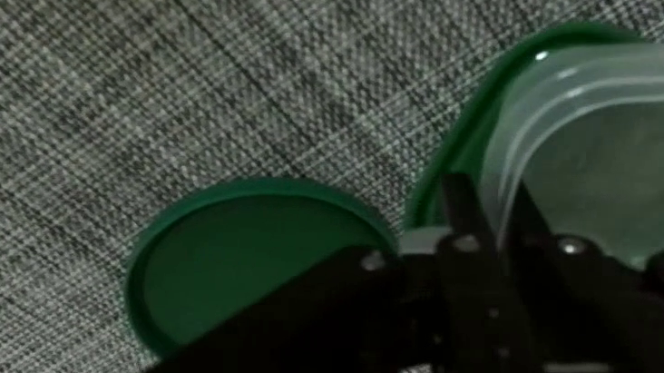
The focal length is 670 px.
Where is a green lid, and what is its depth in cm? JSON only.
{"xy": [250, 230], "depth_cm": 19.5}
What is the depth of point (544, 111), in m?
0.16
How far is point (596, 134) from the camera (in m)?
0.18
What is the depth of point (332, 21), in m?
0.17
